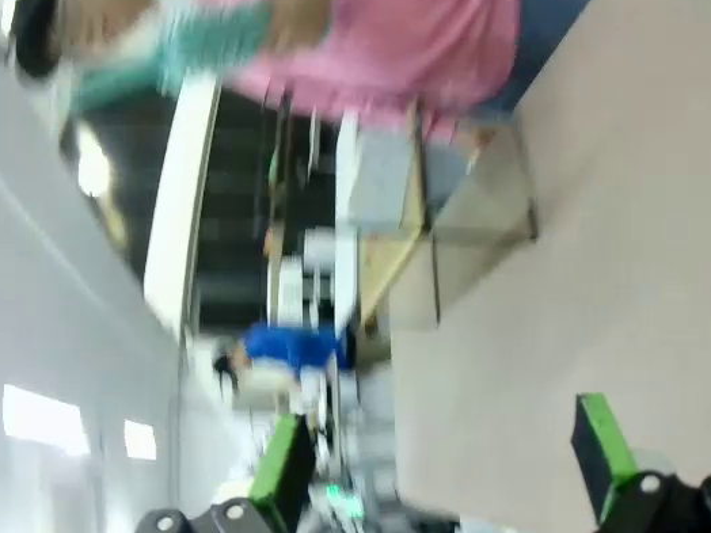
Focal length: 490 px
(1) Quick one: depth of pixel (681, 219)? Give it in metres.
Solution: It's about 0.367 metres away.
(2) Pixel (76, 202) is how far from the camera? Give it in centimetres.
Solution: I'd estimate 297.2 centimetres.
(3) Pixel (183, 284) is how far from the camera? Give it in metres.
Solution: About 5.888 metres.
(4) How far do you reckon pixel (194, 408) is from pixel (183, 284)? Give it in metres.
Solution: About 1.563 metres.
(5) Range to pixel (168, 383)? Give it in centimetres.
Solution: Around 562.7 centimetres.
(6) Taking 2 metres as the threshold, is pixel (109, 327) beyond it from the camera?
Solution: yes
